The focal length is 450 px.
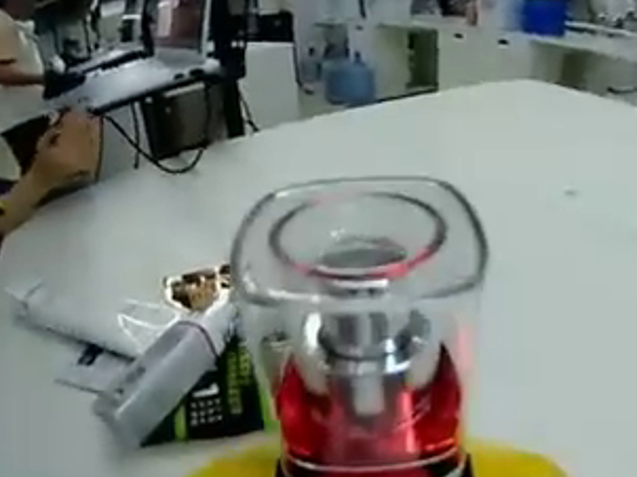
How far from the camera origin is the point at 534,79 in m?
2.39

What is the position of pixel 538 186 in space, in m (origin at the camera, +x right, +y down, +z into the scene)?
(0.243, -0.059, 0.448)

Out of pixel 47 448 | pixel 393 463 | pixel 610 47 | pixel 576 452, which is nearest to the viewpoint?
pixel 393 463

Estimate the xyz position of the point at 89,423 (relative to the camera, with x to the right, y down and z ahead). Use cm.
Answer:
(-14.9, 11.4, 23.8)

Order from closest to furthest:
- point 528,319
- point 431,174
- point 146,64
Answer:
point 528,319 → point 431,174 → point 146,64

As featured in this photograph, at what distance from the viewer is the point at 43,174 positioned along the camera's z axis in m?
0.53

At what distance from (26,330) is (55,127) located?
1.043 feet

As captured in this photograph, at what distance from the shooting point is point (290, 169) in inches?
22.07

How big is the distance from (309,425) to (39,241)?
1.750 feet

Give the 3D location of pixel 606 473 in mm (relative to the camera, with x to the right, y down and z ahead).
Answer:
(140, 119, 164)

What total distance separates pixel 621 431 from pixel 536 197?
29.5 cm

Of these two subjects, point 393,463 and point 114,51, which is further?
point 114,51

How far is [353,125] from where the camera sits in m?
0.70

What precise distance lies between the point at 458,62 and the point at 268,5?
107.29 inches

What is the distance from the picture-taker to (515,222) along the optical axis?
0.39m

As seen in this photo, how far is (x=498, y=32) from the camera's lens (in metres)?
2.43

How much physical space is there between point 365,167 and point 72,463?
447 millimetres

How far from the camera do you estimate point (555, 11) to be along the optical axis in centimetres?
232.5

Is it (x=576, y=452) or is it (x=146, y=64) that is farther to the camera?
(x=146, y=64)

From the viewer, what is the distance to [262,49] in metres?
2.02

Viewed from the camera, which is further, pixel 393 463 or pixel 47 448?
pixel 47 448

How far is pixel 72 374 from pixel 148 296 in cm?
9.7

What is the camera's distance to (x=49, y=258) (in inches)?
17.19
